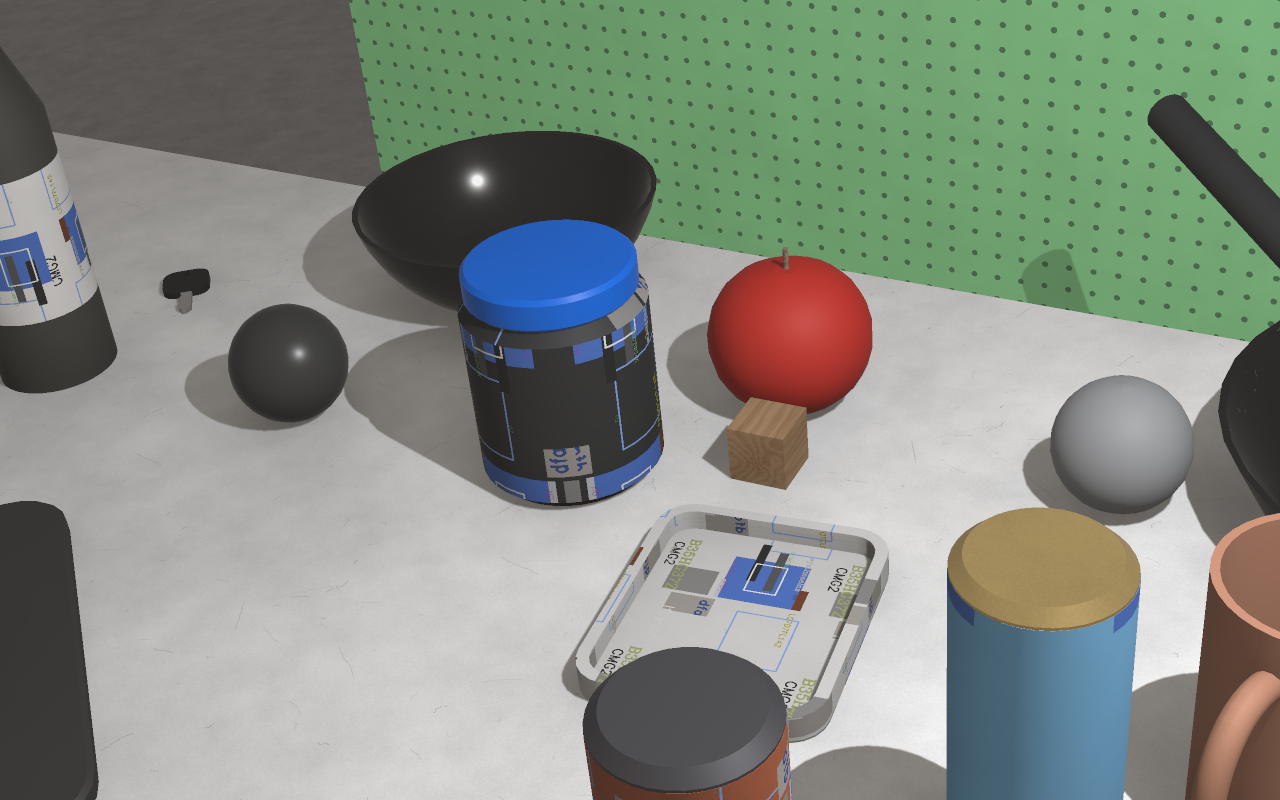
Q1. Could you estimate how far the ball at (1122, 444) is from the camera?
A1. 675 mm.

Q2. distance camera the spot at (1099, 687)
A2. 475 mm.

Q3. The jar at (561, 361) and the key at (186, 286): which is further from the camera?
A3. The key.

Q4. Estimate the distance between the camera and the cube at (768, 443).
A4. 736 mm.

